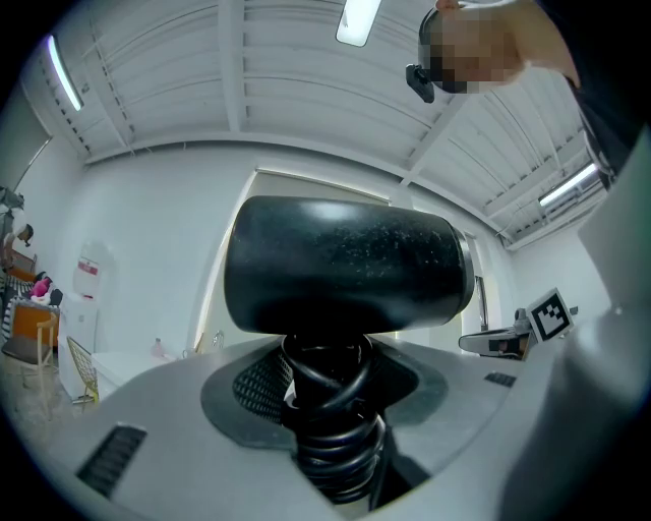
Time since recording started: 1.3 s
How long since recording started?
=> 1.3 s
Estimate the camera's range to the point at 402,190.
=> 1.7 meters
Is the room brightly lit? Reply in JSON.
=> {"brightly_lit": true}
Where along the depth axis is the point at 322,189, counting from the camera?
=> 1.7 meters
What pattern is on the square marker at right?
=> It has a blocky black-and-white pattern.
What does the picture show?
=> A fisheye view of a shiny black cylindrical object above a pale surface in a white room, with a person with a blurred face leaning in at the top right.
Depth estimate for the point at 216,151, please.
=> 1.3 meters
